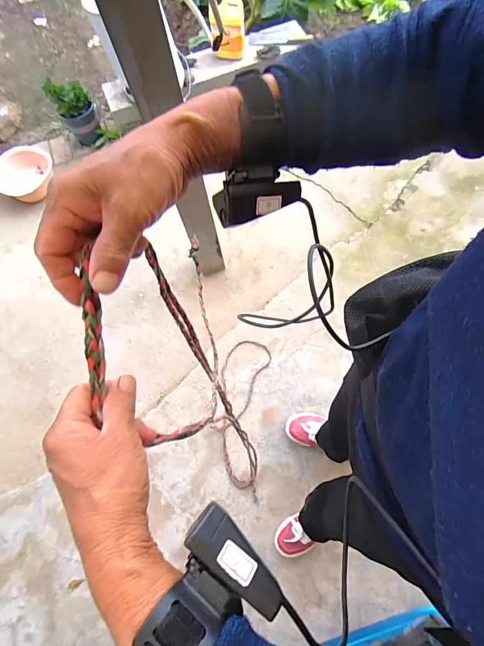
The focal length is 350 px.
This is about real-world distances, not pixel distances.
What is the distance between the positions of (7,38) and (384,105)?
2.40 m

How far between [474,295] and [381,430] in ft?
0.48

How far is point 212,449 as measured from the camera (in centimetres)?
120.1

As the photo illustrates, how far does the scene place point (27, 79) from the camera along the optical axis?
5.555 ft

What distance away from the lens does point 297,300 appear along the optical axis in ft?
4.29

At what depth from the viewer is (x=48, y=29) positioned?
179.4 centimetres

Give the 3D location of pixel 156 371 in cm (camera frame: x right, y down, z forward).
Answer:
(-31.7, 17.9, 128.8)

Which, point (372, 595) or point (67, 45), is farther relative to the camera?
point (67, 45)

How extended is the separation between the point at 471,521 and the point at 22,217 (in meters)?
1.75

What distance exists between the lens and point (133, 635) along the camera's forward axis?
18.4 cm

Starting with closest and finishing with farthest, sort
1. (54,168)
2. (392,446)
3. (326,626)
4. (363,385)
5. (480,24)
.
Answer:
1. (480,24)
2. (392,446)
3. (363,385)
4. (326,626)
5. (54,168)

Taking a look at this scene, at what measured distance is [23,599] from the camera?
3.455 feet

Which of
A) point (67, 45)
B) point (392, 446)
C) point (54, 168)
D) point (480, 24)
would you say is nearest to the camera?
point (480, 24)

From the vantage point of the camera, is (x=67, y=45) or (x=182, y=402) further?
(x=67, y=45)

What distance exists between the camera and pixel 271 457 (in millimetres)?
1139

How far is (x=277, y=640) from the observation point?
0.97 metres

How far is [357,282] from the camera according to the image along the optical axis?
127.1 centimetres

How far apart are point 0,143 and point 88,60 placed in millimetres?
607

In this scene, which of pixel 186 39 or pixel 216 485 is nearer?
pixel 216 485

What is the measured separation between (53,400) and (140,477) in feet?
4.03

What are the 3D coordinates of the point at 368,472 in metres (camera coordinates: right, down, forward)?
(0.119, 0.140, 0.326)

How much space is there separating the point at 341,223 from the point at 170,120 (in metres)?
1.31

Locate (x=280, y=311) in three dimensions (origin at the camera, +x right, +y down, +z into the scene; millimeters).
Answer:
(144, -43, 1309)
